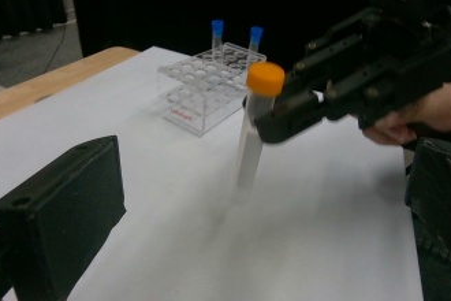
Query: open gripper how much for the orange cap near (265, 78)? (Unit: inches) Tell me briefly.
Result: Width-wise, the orange cap near (265, 78) comes in at 0.8 in.
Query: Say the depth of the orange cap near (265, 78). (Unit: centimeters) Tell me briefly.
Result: In camera coordinates, the orange cap near (265, 78) has a depth of 16.5 cm.
